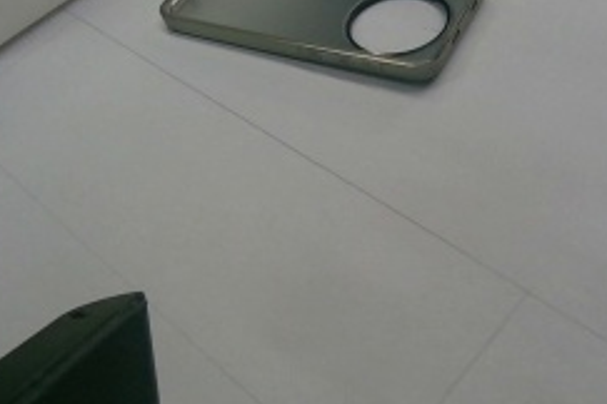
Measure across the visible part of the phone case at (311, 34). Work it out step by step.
Actual size ≈ 14.5 cm
Opposite edges: (191, 34), (460, 34)
Size in pixels = 460 - 191 = 269 px
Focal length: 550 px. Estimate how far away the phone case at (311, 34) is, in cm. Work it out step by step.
Distance from the camera = focal length · actual size / size in pixels = 550 · 14.5 / 269 = 29.6 cm
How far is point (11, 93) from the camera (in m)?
0.293
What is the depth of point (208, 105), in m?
0.269
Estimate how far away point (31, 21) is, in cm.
31.1
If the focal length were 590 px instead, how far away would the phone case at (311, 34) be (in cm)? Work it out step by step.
Distance from the camera = focal length · actual size / size in pixels = 590 · 14.5 / 269 = 31.8 cm
